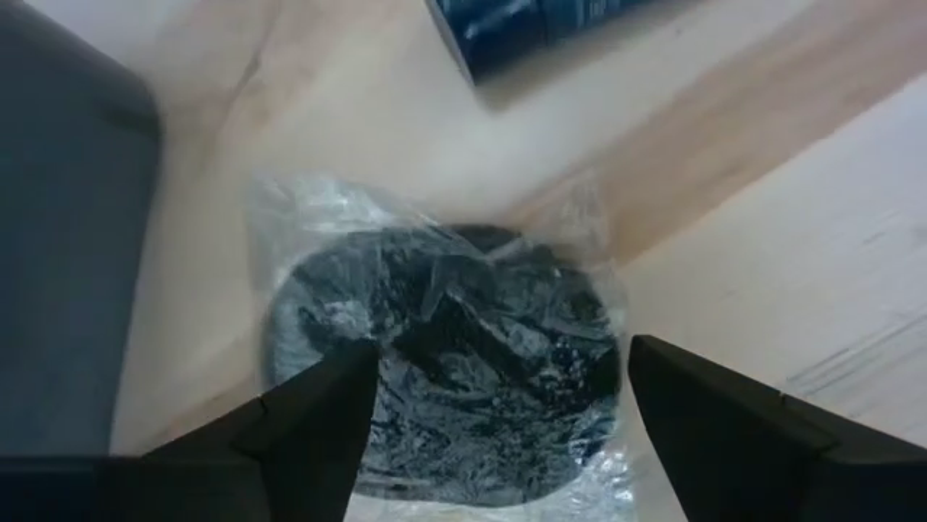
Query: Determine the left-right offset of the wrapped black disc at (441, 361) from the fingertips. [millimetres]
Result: 17 millimetres to the left
